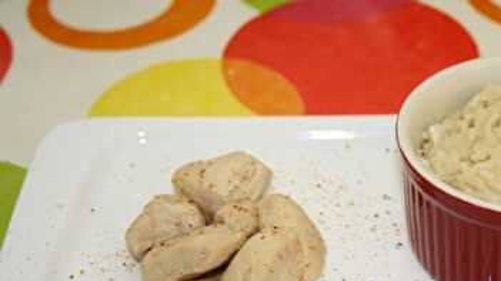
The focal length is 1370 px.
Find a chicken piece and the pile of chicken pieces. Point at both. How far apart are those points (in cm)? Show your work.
Chicken piece: pixel (196, 251), depth ~ 46.3 cm
Pile of chicken pieces: pixel (223, 246), depth ~ 46.7 cm
Difference in the image plane ~ 0.9 cm
Depth difference = 46.7 - 46.3 = 0.4 cm
Distance = sqrt(difference in the image plane**2 + depth difference**2) = sqrt(0.9**2 + 0.4**2) = 1.0 cm
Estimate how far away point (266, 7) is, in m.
0.677
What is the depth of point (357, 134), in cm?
54.9
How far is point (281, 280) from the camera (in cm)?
46.8
